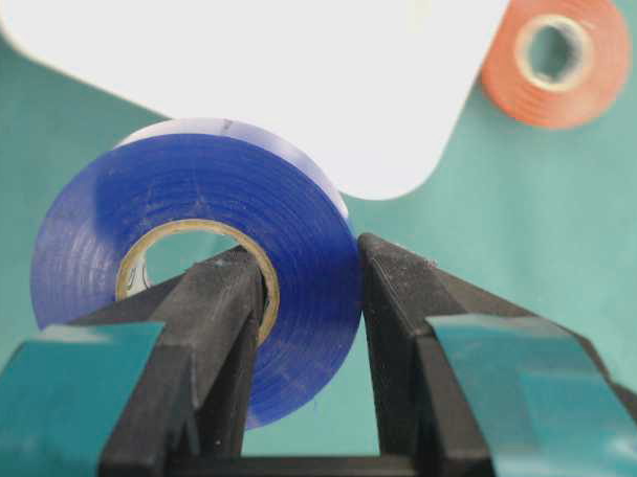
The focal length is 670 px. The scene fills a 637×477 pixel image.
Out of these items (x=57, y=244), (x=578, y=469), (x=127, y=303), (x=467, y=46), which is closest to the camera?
(x=578, y=469)

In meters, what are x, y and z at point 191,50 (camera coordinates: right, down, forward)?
(-0.067, -0.099, 0.348)

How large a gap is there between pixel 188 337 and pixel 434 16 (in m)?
0.296

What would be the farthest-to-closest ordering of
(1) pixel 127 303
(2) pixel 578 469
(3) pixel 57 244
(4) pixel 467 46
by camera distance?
(4) pixel 467 46, (3) pixel 57 244, (1) pixel 127 303, (2) pixel 578 469

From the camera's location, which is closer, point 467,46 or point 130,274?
point 130,274

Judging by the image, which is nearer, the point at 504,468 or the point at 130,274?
the point at 504,468

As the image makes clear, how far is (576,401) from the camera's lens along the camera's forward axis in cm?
7.4

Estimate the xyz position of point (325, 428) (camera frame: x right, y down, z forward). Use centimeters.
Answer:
(0.4, 11.1, 39.2)

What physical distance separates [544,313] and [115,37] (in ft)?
0.917

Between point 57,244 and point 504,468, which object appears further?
point 57,244

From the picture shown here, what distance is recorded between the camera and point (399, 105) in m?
0.345

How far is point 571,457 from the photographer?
67 millimetres

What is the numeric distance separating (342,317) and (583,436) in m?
0.079

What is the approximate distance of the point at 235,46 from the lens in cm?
34.9

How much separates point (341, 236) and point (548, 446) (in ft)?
0.246

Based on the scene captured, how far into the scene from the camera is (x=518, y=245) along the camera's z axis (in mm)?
375

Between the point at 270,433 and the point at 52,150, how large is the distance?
20.2 centimetres

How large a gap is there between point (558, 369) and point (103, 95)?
1.048ft

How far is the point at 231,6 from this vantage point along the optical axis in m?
0.345

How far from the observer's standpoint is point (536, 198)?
1.213 feet

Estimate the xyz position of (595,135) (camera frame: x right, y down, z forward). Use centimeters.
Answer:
(15.0, -5.6, 36.3)

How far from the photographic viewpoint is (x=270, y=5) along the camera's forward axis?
1.133 ft

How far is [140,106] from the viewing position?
350mm
